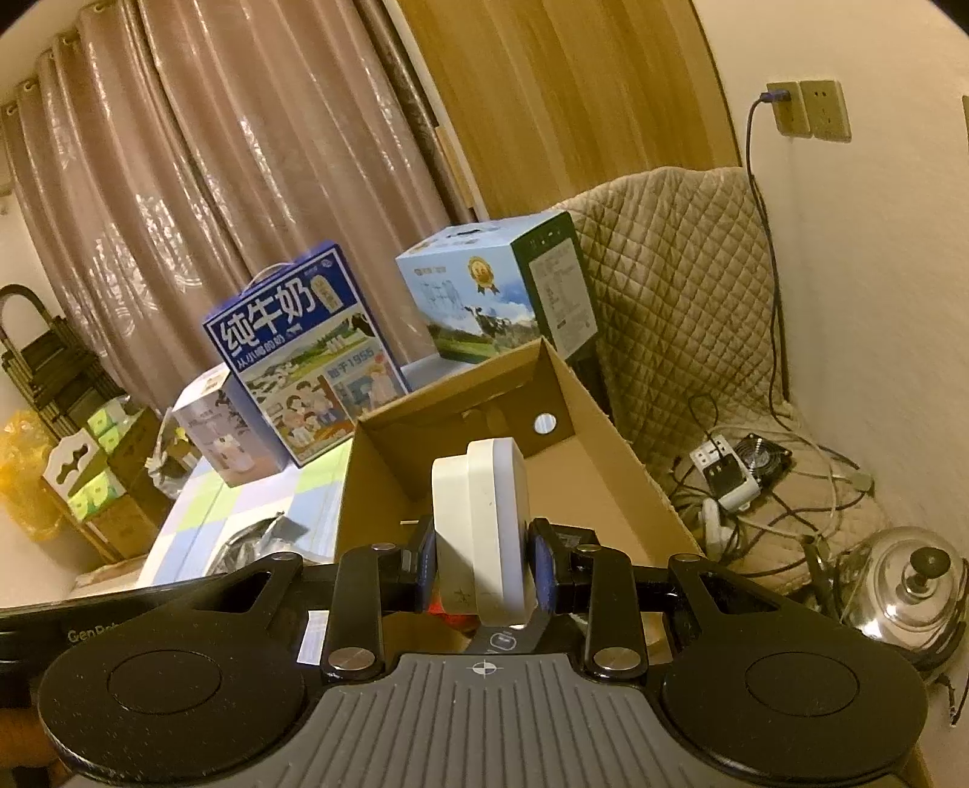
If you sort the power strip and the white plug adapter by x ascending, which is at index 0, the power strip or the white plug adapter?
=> The white plug adapter.
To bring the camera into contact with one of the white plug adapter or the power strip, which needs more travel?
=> The power strip.
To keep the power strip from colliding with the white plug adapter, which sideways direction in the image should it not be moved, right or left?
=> Left.
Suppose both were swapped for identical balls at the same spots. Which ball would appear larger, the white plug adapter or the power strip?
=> The white plug adapter.
